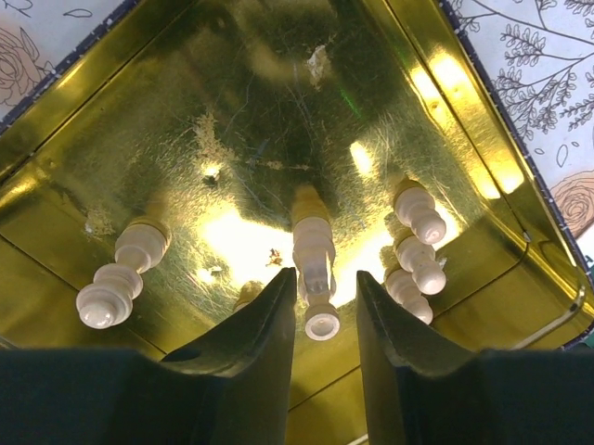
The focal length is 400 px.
**Is the surface at x=518, y=96 less than 7cm out from the lens?**
nope

**How far does the camera sit from the surface at x=545, y=197? Tell me briefly.**
The distance from the camera to the surface at x=545, y=197 is 11.1cm.

**how far away is the surface at x=219, y=223 from the camera in this shot
Tell me briefly.**
The distance from the camera to the surface at x=219, y=223 is 16.8cm.

**What is the distance between the camera and the surface at x=6, y=23? Tell me briefly.**
The distance from the camera to the surface at x=6, y=23 is 13.9cm.

**How far away from the viewer does the surface at x=467, y=151 sit? Tell me briefly.**
The surface at x=467, y=151 lies at roughly 15.5cm from the camera.

**In this picture, how far from the camera is the surface at x=162, y=40? Tell me briefly.**
From where the picture was taken, the surface at x=162, y=40 is about 13.7cm away.

**Please determine how far apart the surface at x=467, y=151 and the surface at x=518, y=96 are. Tell me briefly.**
A string stretched from the surface at x=467, y=151 to the surface at x=518, y=96 would measure 2.9cm.

